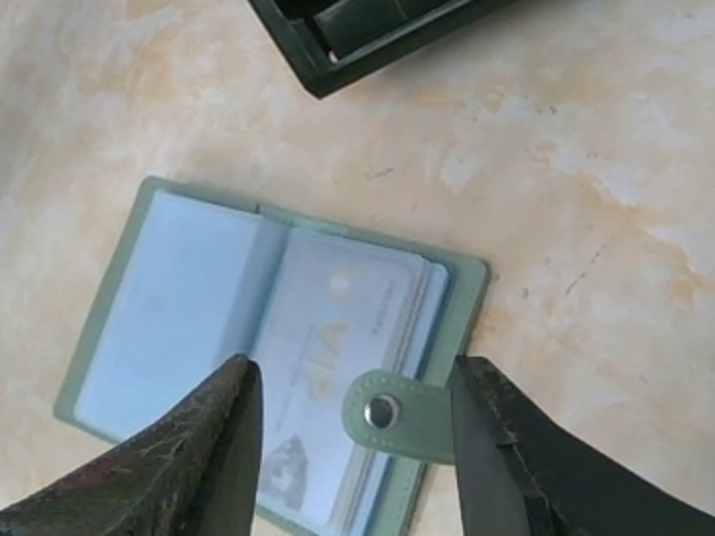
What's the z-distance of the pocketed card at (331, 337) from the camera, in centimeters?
28.6 cm.
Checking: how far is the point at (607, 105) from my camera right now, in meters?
Roughly 0.261 m from the viewpoint.
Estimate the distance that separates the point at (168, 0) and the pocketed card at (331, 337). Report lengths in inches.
It comes to 8.3 in.
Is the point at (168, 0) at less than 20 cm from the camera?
No.
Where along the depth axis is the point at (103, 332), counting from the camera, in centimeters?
The camera is 33.3 cm from the point at (103, 332).
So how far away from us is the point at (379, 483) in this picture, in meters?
The depth is 0.265 m.
